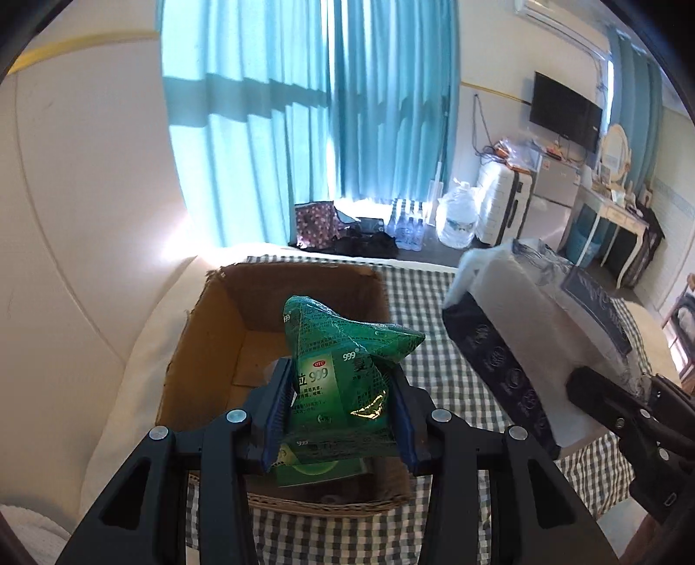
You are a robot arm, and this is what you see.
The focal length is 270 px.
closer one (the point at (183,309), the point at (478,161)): The point at (183,309)
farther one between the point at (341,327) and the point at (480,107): The point at (480,107)
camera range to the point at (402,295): 480 millimeters
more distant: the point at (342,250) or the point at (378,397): The point at (342,250)
